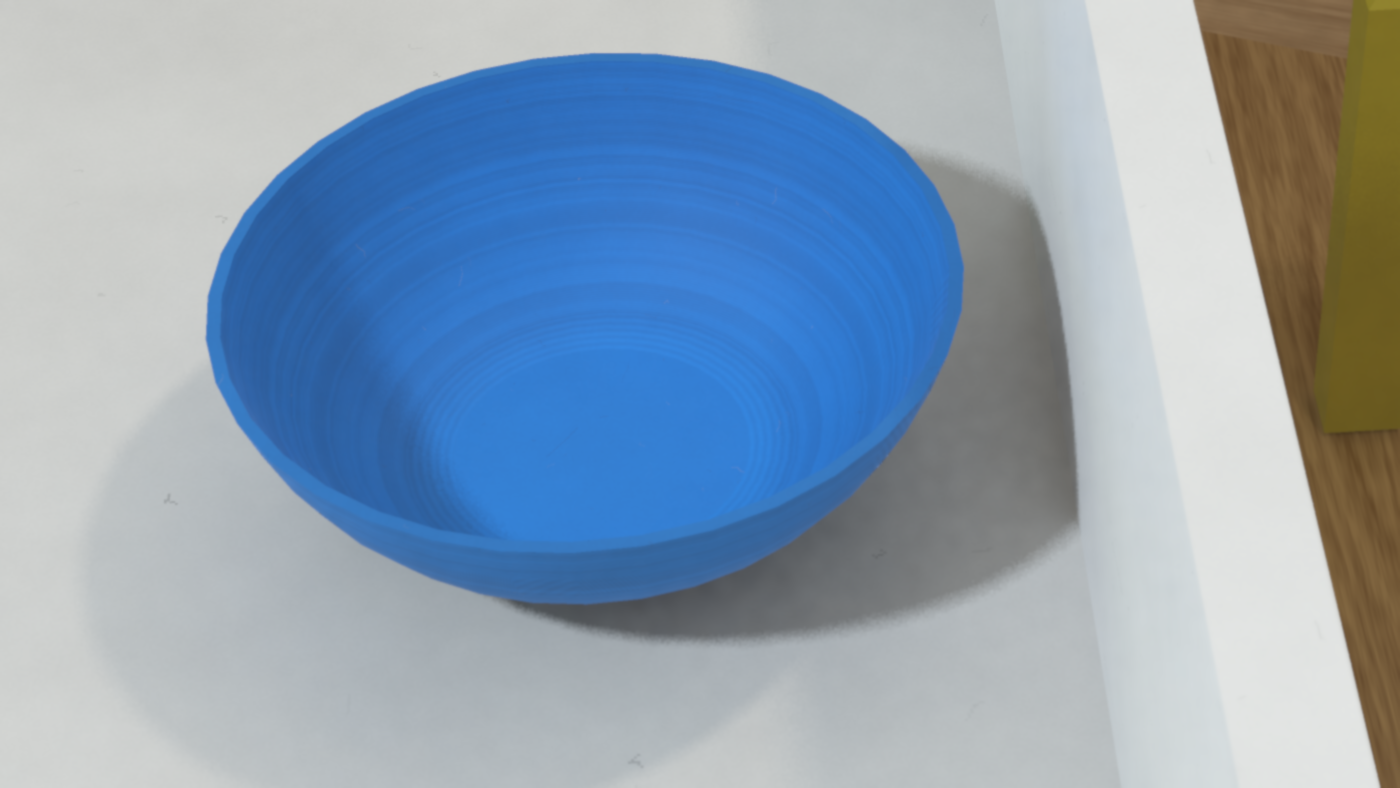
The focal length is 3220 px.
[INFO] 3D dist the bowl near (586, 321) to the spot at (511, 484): 52 millimeters.
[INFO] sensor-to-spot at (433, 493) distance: 689 millimeters.
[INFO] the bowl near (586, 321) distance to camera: 727 millimeters.
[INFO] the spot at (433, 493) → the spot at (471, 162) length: 81 millimeters.
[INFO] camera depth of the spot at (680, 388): 711 millimeters.
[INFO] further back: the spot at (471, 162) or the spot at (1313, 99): The spot at (1313, 99).
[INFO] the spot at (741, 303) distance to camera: 720 millimeters.
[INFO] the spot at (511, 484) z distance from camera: 691 millimeters.
